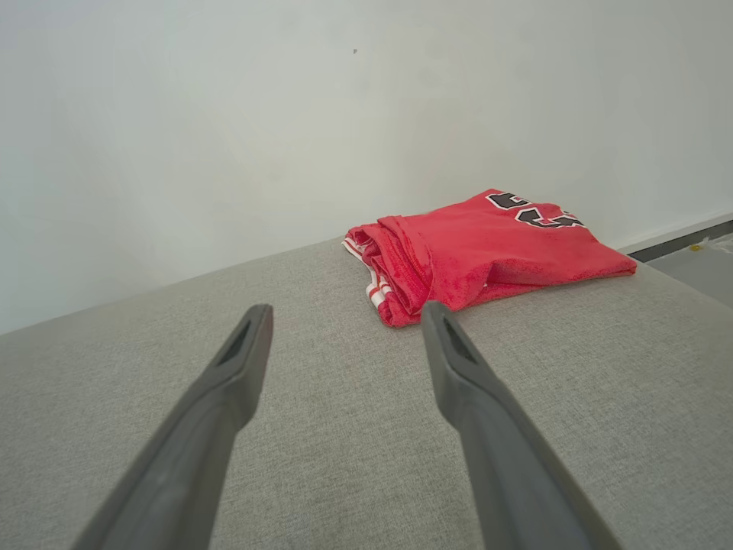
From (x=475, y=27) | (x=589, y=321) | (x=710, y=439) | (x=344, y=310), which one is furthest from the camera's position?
(x=475, y=27)

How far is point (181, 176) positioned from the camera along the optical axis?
566mm

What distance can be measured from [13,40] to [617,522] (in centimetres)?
75.0

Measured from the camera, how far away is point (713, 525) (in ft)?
0.47

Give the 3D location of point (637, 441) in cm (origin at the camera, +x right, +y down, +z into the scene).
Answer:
(13.6, 8.3, 17.8)

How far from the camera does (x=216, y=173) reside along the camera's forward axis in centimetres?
57.6

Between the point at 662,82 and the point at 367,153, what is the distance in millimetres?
573

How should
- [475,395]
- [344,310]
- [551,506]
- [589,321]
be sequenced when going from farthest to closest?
1. [344,310]
2. [589,321]
3. [475,395]
4. [551,506]

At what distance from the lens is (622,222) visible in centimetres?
81.1

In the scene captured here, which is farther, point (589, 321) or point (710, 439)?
point (589, 321)

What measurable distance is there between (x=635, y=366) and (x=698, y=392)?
32mm

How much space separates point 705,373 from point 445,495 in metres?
0.17

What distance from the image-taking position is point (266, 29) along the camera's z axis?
52.4cm

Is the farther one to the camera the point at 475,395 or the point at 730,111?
the point at 730,111

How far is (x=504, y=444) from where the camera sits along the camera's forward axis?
0.220 ft

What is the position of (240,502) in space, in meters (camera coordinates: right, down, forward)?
(-0.064, 0.115, 0.178)

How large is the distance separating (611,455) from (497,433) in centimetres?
15.3

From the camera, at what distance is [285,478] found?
186 mm

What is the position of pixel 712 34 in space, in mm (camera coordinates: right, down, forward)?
(633, -441, 681)

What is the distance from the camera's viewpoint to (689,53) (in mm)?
687

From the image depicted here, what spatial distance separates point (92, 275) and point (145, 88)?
300 mm

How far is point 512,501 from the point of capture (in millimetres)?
58
